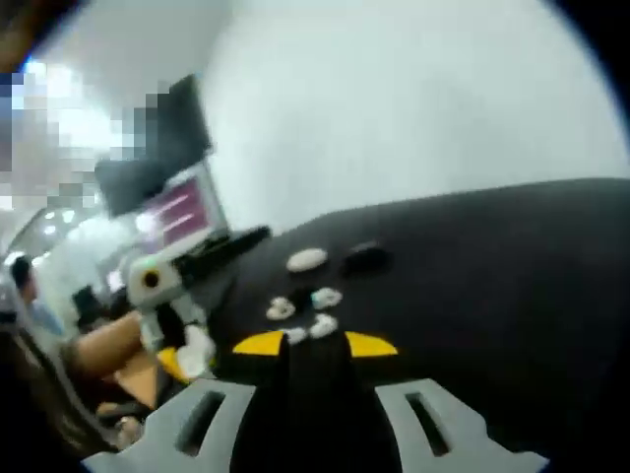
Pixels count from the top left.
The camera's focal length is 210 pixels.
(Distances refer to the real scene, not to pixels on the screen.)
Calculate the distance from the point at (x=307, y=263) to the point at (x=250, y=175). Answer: Looks like 1121 millimeters.
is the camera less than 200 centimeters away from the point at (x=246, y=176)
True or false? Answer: True
